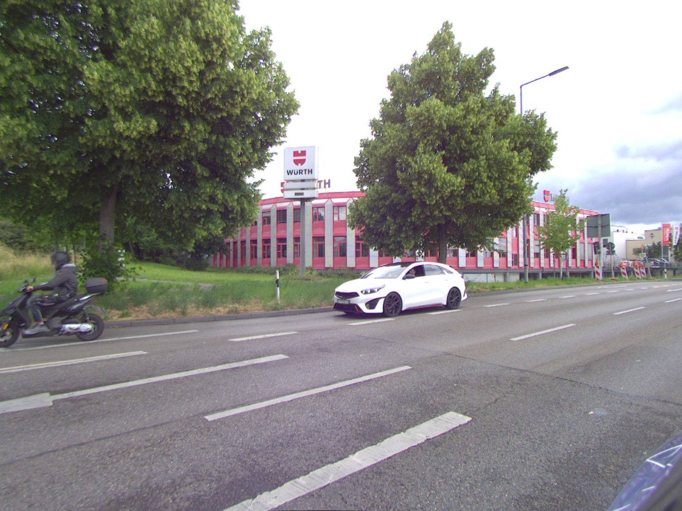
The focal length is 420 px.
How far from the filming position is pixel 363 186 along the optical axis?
2334 cm

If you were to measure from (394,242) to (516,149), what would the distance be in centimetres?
706

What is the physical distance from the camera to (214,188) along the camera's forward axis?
1148cm

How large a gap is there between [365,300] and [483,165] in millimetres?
9376

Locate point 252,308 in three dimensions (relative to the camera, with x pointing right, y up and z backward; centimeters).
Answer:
(-249, -144, -1182)

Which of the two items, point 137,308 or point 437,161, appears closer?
point 137,308

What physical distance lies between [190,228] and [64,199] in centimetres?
380

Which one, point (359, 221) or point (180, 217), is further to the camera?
point (359, 221)

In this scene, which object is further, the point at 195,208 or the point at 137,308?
the point at 195,208

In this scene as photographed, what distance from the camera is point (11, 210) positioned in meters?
10.9

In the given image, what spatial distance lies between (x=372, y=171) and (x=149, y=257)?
4445 cm

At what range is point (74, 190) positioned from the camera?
11.8m

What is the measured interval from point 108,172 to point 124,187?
0.52 meters

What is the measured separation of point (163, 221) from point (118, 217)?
2465 millimetres

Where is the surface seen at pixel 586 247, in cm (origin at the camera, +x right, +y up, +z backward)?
(3008, 100, -5355)

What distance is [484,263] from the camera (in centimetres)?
4145

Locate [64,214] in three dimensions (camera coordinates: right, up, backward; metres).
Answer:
(-7.77, 1.10, -11.51)

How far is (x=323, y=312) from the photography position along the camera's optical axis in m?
12.4

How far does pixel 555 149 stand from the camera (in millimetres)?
19064

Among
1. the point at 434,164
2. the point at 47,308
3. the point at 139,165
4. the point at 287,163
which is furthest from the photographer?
the point at 287,163

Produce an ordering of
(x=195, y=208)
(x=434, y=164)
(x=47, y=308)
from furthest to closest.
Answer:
(x=434, y=164) → (x=195, y=208) → (x=47, y=308)

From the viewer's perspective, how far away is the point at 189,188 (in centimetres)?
1138

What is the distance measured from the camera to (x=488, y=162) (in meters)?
17.4
